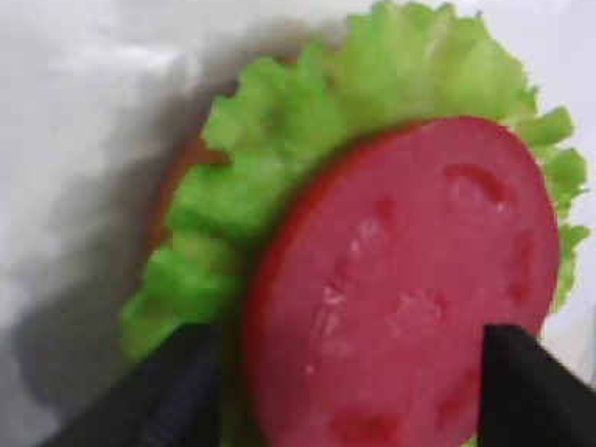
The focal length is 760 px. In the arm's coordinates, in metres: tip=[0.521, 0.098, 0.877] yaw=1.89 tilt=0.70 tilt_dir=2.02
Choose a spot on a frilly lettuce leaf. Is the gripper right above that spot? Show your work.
Frilly lettuce leaf: pixel (271, 130)
Where the gripper would land: (282, 336)
Offset right in the image ≈ 0.004 m
Offset up in the image ≈ 0.035 m
Image right, in the arm's axes = (cos(yaw), sin(yaw)) = (cos(1.89), sin(1.89)) = (-0.314, 0.949)
Image up, in the arm's axes = (-sin(yaw), cos(yaw)) = (-0.949, -0.314)
Move = offset right · image right + offset up · image up = 0.004 · (-0.314, 0.949) + 0.035 · (-0.949, -0.314) = (-0.034, -0.007) m
Target = tip + move = (0.521, 0.098) + (-0.034, -0.007) = (0.487, 0.091) m
Length of the move = √((-0.034)² + (-0.007)²) = 0.035 m
Lined up (within 0.02 m)? 0.035 ≥ 0.02, so no
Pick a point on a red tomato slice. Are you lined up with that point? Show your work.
Red tomato slice: pixel (394, 302)
Where the gripper would land: (282, 336)
Offset right in the image ≈ 0.026 m
Offset up in the image ≈ 0.000 m
Image right, in the arm's axes = (cos(yaw), sin(yaw)) = (cos(1.89), sin(1.89)) = (-0.314, 0.949)
Image up, in the arm's axes = (-sin(yaw), cos(yaw)) = (-0.949, -0.314)
Move = offset right · image right + offset up · image up = 0.026 · (-0.314, 0.949) + 0.000 · (-0.949, -0.314) = (-0.008, 0.025) m
Target = tip + move = (0.521, 0.098) + (-0.008, 0.025) = (0.513, 0.123) m
Length of the move = √((-0.008)² + 0.025²) = 0.026 m
Lined up (within 0.02 m)? 0.026 ≥ 0.02, so no
